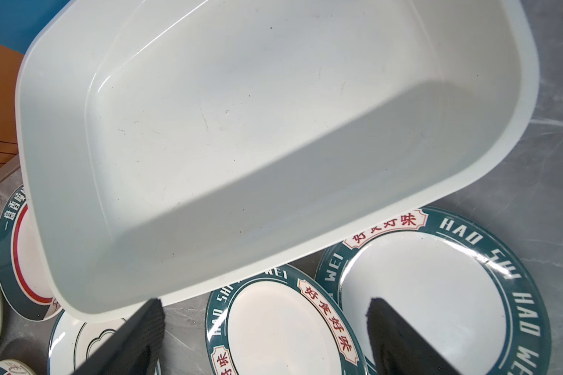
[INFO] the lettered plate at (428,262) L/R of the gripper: right
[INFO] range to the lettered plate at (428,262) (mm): 231
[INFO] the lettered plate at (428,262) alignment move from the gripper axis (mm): 155 right, 88 down
